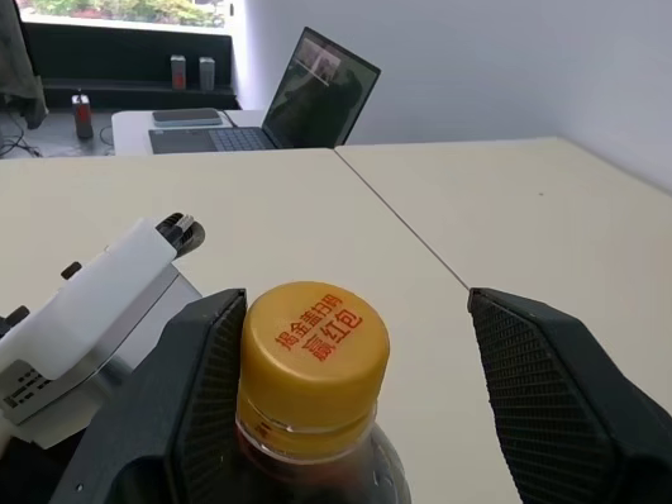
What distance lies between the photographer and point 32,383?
0.354 feet

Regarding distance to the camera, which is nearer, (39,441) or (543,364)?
(543,364)

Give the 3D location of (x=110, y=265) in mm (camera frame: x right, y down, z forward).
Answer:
(-52, 3, 112)

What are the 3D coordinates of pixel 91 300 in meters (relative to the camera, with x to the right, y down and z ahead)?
(-0.054, 0.011, 0.107)

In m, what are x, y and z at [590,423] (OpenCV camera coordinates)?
(0.032, 0.022, 0.064)

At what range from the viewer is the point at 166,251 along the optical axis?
12.2 centimetres

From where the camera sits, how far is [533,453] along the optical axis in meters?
0.077

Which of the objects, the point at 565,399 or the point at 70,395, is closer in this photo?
the point at 565,399

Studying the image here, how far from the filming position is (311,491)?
3.78 inches

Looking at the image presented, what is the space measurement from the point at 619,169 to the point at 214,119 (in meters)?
0.722

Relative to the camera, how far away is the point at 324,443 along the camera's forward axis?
3.43 inches

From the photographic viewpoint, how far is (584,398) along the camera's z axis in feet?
0.219

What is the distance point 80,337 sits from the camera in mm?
104

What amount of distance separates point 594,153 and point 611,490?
33.13 inches

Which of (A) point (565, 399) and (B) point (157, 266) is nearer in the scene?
(A) point (565, 399)

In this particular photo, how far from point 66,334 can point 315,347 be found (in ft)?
0.188

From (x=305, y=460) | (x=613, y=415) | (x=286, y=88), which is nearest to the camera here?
(x=613, y=415)

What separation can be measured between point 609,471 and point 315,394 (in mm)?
41

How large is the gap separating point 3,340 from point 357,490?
8.3cm

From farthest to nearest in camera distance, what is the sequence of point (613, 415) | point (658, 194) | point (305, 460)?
point (658, 194) → point (305, 460) → point (613, 415)

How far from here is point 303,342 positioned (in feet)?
0.282

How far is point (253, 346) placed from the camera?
8.5 centimetres

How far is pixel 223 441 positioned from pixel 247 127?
0.985 m
